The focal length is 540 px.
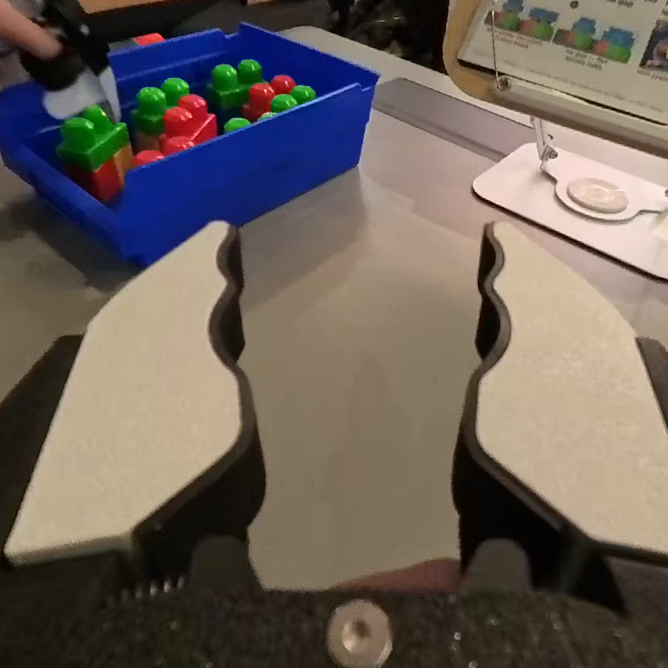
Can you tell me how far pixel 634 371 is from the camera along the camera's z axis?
0.082m

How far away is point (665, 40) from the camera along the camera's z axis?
0.369 metres

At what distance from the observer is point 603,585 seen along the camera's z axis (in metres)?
0.063

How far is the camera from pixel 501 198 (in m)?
0.535

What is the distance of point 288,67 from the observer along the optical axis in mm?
577

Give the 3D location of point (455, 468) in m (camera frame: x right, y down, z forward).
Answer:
(0.018, 0.019, 0.081)

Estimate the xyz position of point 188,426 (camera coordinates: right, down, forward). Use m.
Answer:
(-0.020, 0.012, 0.077)

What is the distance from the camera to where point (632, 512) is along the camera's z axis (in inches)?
2.56

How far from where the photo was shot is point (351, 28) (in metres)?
2.716

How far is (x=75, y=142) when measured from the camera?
45.9 cm

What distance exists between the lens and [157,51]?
53.8cm

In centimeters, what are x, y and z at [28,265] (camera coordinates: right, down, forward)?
(-24.8, -6.1, 45.0)
